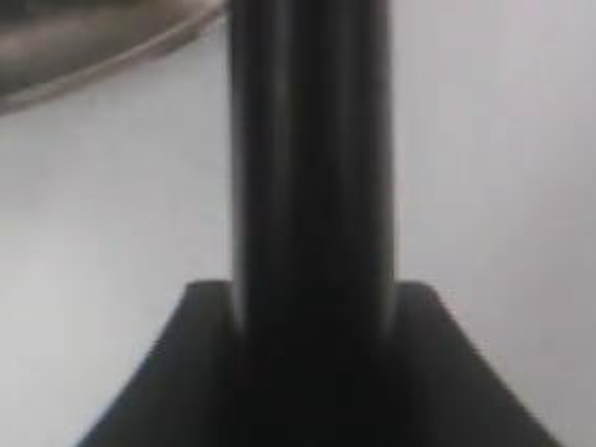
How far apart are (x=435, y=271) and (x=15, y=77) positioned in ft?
0.31

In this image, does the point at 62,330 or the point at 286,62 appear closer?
the point at 286,62

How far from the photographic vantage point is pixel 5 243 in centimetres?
21.9

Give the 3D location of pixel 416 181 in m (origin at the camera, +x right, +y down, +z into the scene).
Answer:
(0.024, -0.009, 0.216)

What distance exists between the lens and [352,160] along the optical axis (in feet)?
0.33

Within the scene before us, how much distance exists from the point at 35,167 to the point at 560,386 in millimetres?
118

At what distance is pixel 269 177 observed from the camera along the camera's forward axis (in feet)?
0.33

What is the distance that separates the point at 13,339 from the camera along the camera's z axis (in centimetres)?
22.3

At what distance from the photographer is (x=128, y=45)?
208 mm

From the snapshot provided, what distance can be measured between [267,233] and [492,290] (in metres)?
0.13

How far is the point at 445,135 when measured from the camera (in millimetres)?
214

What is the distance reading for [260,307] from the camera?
103 millimetres

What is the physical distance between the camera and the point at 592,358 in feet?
0.73

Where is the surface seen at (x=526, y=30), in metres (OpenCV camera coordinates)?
(0.046, -0.039, 0.210)

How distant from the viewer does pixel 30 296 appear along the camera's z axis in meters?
0.22

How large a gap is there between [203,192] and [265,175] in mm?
116

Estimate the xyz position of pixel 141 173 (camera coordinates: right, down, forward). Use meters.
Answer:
(-0.032, -0.010, 0.216)

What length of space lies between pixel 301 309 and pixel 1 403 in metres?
0.14

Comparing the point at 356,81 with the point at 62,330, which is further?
the point at 62,330

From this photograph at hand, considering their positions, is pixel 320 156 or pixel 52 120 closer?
pixel 320 156
